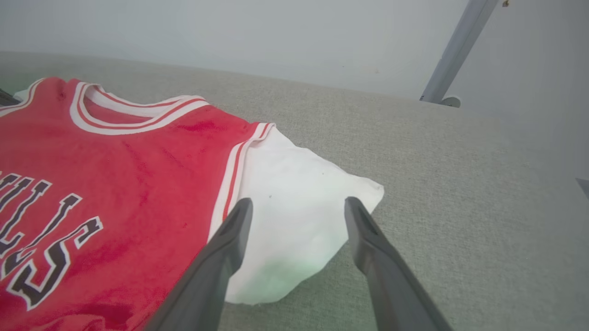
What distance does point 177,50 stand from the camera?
1.540 feet

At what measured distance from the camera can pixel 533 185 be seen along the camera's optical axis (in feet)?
0.740

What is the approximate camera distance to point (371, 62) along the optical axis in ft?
1.409

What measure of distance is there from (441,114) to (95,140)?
0.386m

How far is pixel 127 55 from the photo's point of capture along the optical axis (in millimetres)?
492

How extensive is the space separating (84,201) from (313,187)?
179mm

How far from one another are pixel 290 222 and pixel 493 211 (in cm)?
18.6

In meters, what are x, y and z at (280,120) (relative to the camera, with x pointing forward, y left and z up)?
(0.262, 0.015, 0.051)

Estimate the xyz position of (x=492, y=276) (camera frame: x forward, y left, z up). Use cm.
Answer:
(16.4, -14.8, -8.4)

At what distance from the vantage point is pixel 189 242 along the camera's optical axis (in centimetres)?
15.8

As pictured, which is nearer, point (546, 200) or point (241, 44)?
point (546, 200)

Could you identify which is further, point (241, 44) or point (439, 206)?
point (241, 44)

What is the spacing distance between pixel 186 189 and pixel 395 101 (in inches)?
10.62

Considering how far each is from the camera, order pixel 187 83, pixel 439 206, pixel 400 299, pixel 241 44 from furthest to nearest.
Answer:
pixel 241 44, pixel 187 83, pixel 439 206, pixel 400 299

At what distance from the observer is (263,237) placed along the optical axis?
0.520 ft

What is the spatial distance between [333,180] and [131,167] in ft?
0.566

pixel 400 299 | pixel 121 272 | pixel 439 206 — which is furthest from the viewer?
pixel 439 206

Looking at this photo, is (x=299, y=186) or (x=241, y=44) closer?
(x=299, y=186)

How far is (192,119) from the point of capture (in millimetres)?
222

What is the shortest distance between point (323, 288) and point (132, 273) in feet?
0.412

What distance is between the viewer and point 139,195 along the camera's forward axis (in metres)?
0.179

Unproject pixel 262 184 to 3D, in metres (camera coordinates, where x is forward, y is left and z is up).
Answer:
(0.183, 0.025, -0.016)

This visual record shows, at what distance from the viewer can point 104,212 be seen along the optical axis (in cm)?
16.7
